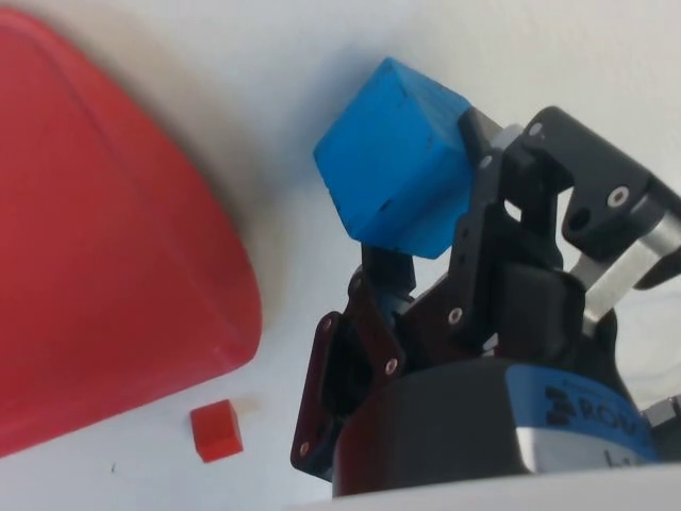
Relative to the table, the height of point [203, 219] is 0.03 m.
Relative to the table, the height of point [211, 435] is 0.02 m.
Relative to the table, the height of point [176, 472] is 0.00 m.
